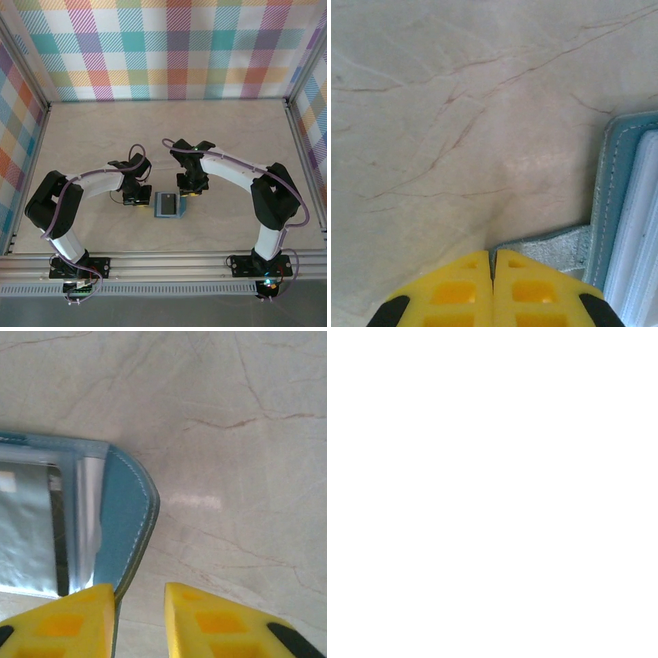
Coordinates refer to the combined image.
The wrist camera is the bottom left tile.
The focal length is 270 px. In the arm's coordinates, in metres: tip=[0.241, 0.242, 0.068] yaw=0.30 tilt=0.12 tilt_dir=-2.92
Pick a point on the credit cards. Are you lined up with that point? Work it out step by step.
Credit cards: at (8, 529)
Spot straight below the gripper: (146, 536)
Offset right in the picture ≈ -0.080 m
Offset up in the picture ≈ -0.009 m, after correcting for the viewing angle (in raw pixels, the point is above the landing spot)
Picture right, in the arm's axes = (cos(yaw), sin(yaw)) = (cos(0.30), sin(0.30)) = (0.955, 0.296)
Picture up, in the arm's axes = (-sin(yaw), cos(yaw)) = (-0.296, 0.955)
Move = offset right × picture right + offset up × picture up = -0.080 × (0.955, 0.296) + (-0.009) × (-0.296, 0.955) = (-0.074, -0.032) m
New position = tip + move = (0.241, 0.242) + (-0.074, -0.032) = (0.167, 0.210) m
Length of the move = √((-0.074)² + (-0.032)²) = 0.081 m
Lined up (within 0.02 m)? 0.081 ≥ 0.02, so no
